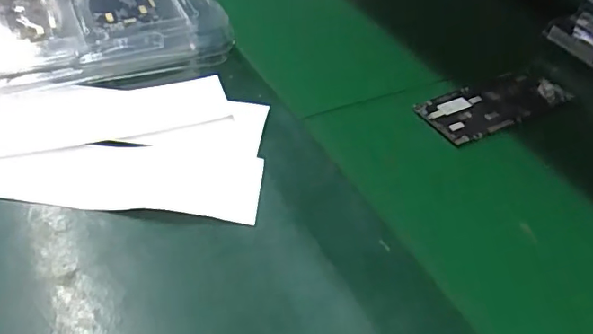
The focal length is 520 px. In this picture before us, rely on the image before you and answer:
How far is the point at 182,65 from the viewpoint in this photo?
34.6 cm

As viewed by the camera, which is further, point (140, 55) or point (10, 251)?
point (140, 55)

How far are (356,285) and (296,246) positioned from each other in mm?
35

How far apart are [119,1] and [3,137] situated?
0.414 ft

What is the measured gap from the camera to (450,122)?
1.130 ft

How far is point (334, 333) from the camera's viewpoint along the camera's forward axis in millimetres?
225

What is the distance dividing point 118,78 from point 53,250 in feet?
0.439

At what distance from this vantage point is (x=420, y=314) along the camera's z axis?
9.08 inches

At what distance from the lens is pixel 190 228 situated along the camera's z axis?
0.256 meters

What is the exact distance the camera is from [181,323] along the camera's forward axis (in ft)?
0.734

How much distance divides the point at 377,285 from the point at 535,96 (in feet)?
0.697

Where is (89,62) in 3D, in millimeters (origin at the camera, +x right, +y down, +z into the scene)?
(-125, -63, 312)

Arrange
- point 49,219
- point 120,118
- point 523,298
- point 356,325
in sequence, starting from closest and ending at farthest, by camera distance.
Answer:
point 356,325 < point 49,219 < point 523,298 < point 120,118

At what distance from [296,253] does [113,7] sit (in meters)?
0.236

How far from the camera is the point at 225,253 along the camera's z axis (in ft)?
0.815

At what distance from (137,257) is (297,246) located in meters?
0.076

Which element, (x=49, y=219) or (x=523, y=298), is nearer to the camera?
(x=49, y=219)

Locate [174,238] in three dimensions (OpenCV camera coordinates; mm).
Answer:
(-59, 35, 251)

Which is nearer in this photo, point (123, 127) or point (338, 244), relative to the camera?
point (338, 244)

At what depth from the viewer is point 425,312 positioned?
0.759ft

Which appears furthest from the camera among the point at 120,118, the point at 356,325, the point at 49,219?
the point at 120,118

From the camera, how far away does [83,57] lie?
30.8cm

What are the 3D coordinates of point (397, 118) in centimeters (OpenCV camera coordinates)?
(6.7, -3.2, 34.2)
